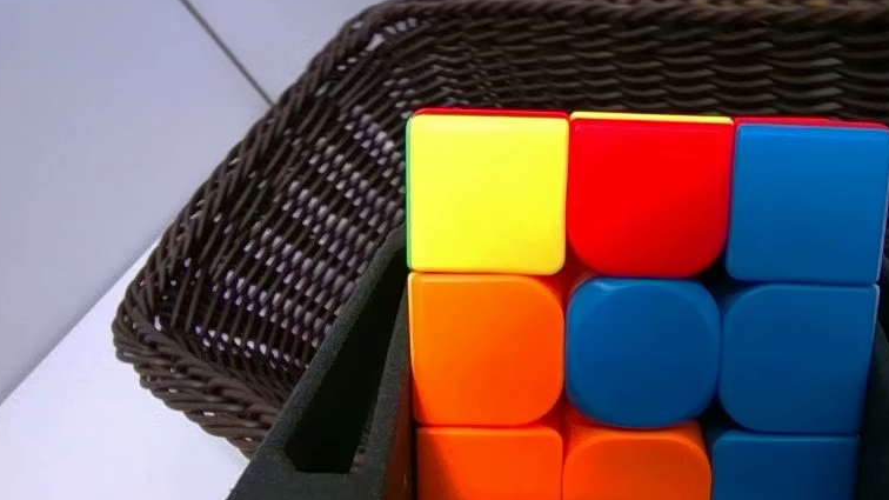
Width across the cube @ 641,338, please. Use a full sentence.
Width-wise, the cube @ 641,338 comes in at 1.9 cm.
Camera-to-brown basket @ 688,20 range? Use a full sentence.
The distance between the lens and the brown basket @ 688,20 is 25.8 cm.
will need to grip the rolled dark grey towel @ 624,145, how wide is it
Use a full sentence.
This image doesn't seem to have a rolled dark grey towel in it.
